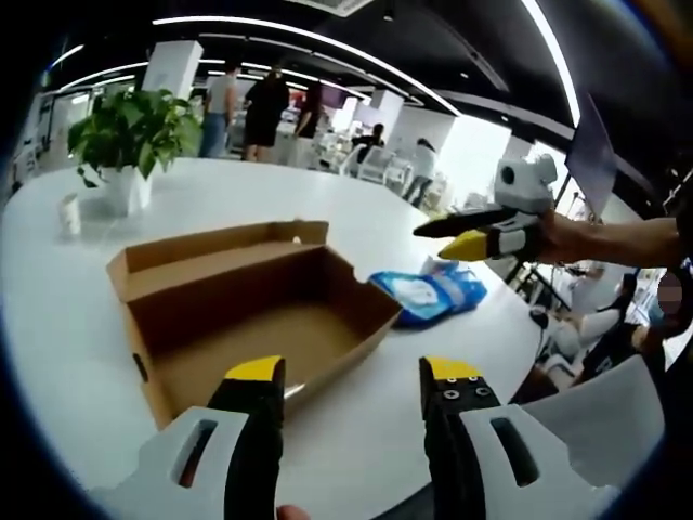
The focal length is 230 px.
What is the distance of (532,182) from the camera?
0.191 meters

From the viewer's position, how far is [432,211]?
14.191ft

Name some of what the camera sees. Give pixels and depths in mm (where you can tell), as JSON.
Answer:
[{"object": "white pot", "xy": [129, 192]}, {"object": "blue-and-white soft plastic pack", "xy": [431, 294], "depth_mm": 439}, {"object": "small white cup", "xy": [70, 215]}]

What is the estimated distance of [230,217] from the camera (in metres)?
0.486

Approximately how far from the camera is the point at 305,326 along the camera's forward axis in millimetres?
312

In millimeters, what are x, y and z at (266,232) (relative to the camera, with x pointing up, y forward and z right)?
(51, 423, -171)

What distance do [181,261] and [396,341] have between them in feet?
1.225

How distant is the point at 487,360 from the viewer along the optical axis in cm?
36.8

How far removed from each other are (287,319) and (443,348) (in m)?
0.271

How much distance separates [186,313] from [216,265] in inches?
2.86

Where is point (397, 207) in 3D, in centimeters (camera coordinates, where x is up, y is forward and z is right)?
(23.8, 103.4, 20.0)

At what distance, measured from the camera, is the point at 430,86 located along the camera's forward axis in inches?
156.88

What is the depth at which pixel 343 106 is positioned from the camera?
2940 millimetres

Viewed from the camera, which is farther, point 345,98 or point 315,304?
point 345,98

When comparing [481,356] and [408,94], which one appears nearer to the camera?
[481,356]

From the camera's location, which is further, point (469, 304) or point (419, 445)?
point (469, 304)

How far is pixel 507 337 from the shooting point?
450 mm

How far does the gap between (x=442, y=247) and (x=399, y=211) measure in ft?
0.901
